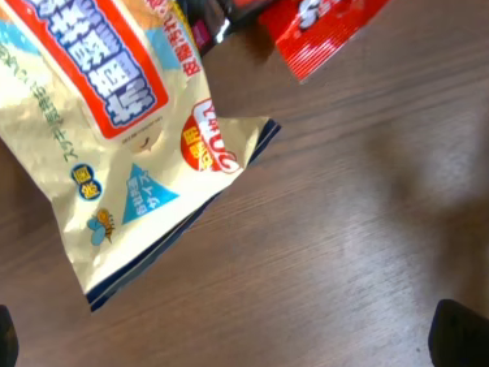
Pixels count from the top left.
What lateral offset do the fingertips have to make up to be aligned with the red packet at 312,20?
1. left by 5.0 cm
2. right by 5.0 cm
2.

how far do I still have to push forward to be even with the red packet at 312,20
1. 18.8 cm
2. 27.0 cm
1.

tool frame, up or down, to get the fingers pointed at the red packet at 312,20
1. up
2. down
1.

